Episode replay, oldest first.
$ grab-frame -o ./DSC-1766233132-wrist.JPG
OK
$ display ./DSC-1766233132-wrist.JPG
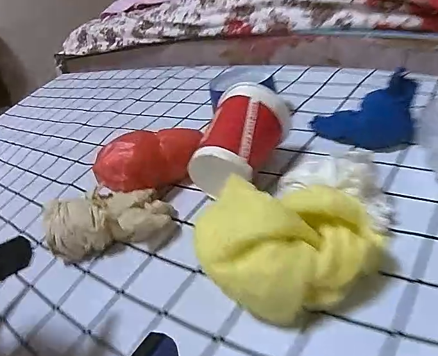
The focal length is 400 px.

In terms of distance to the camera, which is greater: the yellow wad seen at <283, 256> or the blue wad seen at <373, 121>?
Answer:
The blue wad.
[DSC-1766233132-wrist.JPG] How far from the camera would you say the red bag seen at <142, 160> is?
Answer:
32.6 cm.
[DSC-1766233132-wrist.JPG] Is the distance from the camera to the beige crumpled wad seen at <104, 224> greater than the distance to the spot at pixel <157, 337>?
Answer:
Yes.
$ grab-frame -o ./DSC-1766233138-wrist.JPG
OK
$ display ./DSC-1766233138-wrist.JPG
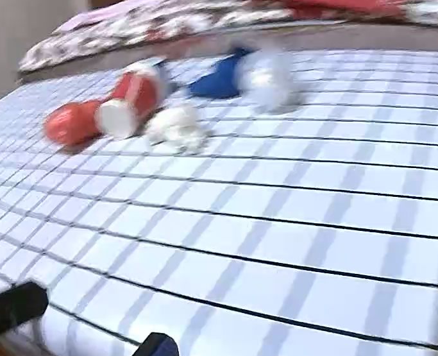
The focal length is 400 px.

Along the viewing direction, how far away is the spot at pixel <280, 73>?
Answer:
41.5 cm.
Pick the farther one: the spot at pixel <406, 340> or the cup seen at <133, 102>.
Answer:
The cup seen at <133, 102>.
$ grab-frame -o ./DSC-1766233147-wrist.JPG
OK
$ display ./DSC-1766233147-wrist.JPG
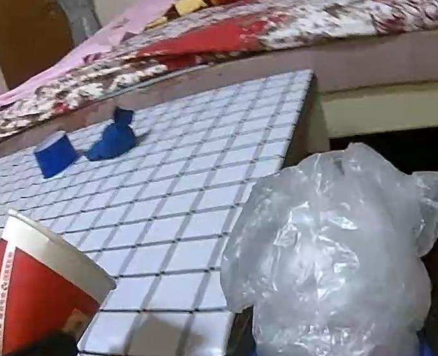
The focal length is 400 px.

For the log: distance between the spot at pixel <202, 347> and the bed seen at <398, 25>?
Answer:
61.9 cm.
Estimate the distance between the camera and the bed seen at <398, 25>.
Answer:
60.5 cm.
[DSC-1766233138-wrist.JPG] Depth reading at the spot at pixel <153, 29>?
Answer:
82.9 cm.
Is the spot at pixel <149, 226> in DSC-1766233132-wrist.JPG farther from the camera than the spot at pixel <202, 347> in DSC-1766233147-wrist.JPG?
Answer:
Yes.
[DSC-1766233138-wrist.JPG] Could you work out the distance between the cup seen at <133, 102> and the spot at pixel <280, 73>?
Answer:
17.7 cm.
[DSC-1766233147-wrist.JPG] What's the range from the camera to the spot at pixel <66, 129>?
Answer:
92.3 cm.
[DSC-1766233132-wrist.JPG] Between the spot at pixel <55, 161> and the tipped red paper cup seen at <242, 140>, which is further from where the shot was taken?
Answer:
The spot at pixel <55, 161>.
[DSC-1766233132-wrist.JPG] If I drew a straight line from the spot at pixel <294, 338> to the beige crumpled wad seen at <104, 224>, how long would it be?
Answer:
17.1 cm.
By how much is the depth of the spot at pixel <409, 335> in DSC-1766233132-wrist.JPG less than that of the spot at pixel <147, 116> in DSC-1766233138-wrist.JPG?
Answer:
32.3 cm.
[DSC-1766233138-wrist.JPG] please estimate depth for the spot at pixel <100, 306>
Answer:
24.4 cm.
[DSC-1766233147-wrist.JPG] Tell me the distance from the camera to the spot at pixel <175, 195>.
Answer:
40.9 cm.
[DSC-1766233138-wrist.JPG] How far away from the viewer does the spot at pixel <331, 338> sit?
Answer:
17.3 cm.
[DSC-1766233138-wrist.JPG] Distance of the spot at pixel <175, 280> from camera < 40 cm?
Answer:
Yes.
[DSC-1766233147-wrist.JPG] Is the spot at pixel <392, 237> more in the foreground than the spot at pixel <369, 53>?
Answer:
Yes.
